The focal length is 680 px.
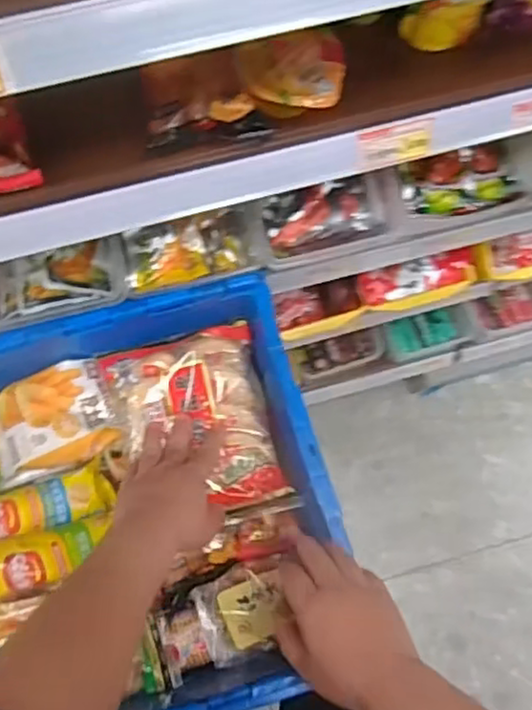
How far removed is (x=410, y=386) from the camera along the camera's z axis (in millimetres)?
1427

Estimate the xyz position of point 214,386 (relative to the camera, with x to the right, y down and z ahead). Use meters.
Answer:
(-0.059, 0.035, 0.750)

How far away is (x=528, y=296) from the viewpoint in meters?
1.33

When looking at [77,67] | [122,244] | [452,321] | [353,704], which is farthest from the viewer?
[452,321]

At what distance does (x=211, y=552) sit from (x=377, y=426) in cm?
74.5

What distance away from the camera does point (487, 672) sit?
133.3 centimetres

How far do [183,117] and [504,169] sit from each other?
42.7 centimetres

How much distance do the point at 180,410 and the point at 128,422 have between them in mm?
63

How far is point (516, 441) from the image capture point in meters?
1.44

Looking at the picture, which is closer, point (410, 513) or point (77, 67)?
point (77, 67)

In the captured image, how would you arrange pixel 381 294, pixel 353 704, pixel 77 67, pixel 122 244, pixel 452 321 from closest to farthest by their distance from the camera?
pixel 77 67
pixel 353 704
pixel 122 244
pixel 381 294
pixel 452 321

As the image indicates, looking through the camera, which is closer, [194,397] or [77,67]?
[77,67]

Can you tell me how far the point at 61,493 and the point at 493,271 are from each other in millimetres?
729

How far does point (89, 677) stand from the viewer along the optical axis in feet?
1.40

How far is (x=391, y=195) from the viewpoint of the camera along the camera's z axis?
0.76 m

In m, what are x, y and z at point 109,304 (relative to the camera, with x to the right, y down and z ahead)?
(-0.168, -0.054, 0.709)

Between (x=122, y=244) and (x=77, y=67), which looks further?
(x=122, y=244)

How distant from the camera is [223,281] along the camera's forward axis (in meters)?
0.73

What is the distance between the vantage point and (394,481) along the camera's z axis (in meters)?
1.39

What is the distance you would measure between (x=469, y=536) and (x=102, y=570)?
1.05 m

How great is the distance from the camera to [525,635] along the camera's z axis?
4.454 feet

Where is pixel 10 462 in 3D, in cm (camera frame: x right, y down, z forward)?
(-28.6, 12.0, 73.7)

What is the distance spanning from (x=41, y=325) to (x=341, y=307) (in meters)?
0.47
